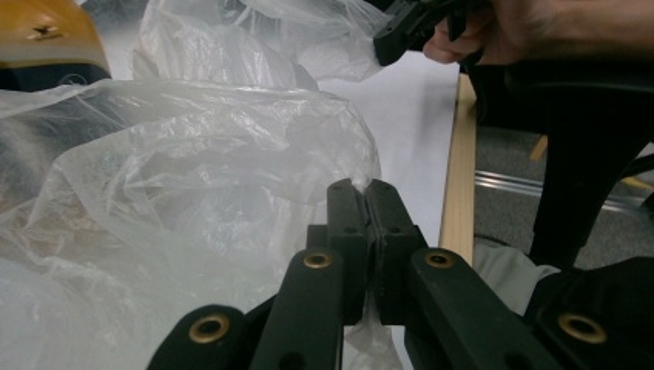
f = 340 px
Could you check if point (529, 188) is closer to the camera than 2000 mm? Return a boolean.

True

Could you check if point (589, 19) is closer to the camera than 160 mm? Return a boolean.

False

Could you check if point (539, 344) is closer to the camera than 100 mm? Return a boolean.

True

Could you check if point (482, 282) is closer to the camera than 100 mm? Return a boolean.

True

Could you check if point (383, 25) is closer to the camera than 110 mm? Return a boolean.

False

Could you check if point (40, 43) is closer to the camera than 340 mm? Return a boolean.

True

